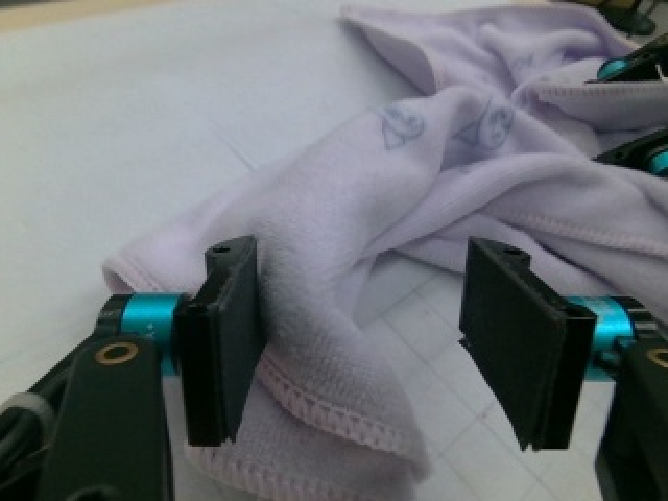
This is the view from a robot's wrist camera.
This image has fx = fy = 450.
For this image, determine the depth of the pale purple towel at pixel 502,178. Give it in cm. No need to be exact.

17 centimeters

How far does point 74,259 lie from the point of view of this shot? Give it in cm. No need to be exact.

16 centimeters

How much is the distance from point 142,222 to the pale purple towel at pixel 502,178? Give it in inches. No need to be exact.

6 inches

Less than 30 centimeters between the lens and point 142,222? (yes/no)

yes

